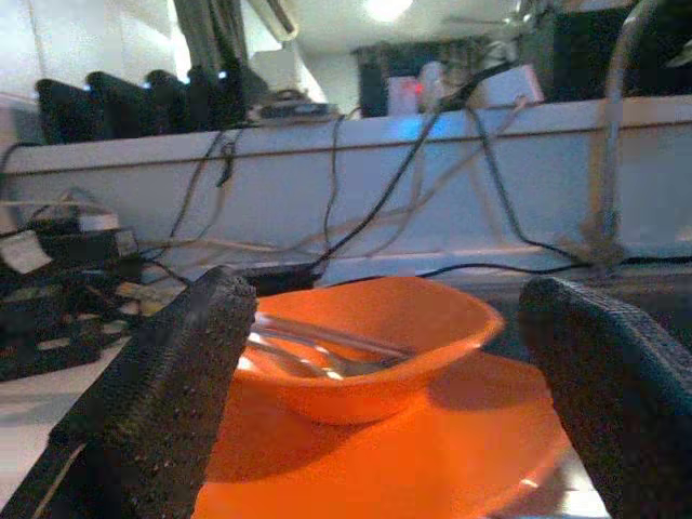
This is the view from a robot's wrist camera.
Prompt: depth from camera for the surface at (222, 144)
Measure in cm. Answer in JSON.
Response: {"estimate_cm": 63.0}

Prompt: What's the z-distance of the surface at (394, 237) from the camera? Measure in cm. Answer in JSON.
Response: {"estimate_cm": 66.3}

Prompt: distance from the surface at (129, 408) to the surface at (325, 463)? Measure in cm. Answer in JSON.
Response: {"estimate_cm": 19.4}

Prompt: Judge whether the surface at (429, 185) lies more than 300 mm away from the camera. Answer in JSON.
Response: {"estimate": true}

